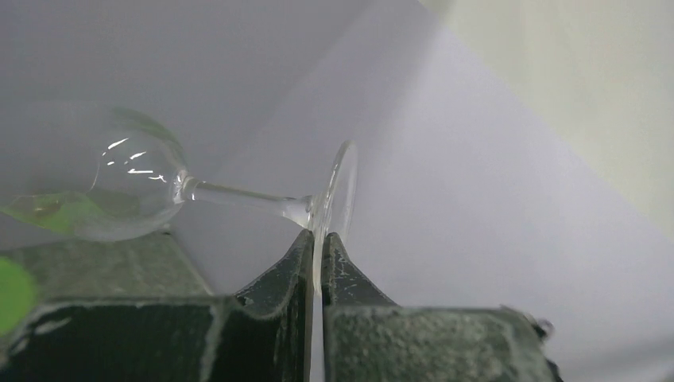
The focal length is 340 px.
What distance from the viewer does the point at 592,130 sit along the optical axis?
2.420 ft

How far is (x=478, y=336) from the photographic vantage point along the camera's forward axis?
0.03m

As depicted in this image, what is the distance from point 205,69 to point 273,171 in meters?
0.31

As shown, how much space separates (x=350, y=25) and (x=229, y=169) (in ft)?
1.53

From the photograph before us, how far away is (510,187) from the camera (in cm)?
73.6

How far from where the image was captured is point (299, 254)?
0.11 metres

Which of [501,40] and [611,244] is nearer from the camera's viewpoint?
[611,244]

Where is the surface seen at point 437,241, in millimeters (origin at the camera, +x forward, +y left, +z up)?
(780, -231, -110)

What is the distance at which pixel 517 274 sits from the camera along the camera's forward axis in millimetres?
743

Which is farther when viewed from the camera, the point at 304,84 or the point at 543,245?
the point at 304,84

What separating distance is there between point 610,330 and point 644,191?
299 millimetres

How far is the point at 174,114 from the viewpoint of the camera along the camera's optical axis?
65.5cm

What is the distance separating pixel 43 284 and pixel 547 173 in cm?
99.7

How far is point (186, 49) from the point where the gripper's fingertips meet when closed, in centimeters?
53.0

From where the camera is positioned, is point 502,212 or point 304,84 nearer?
point 502,212

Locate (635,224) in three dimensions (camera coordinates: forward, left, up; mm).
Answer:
(684, -604, -64)

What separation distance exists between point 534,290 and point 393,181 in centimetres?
38.6

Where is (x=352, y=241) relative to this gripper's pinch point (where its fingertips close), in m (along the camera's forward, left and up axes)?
(0.681, -0.046, -0.099)

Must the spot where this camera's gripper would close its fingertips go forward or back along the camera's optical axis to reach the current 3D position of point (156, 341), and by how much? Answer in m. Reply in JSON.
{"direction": "back", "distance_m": 0.118}

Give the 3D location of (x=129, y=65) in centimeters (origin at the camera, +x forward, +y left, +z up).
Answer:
(49.9, 30.4, 18.7)

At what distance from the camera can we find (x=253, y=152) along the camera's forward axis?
0.88 metres

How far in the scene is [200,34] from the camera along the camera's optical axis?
551 mm

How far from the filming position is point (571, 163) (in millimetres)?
705

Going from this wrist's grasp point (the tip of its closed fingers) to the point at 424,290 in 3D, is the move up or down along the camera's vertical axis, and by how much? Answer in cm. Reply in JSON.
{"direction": "down", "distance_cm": 20.7}

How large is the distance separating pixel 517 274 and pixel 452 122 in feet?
1.18
